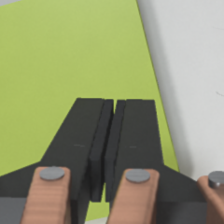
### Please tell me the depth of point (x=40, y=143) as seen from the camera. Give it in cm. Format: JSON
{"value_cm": 17.5}

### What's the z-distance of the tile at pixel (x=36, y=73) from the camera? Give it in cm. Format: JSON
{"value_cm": 17.5}

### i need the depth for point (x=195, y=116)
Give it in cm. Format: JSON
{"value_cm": 17.1}

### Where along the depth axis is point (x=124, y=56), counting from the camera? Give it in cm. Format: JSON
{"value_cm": 16.9}

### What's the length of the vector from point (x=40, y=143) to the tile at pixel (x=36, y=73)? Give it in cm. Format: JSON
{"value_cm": 2.5}

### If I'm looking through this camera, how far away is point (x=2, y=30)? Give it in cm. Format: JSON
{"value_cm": 17.7}

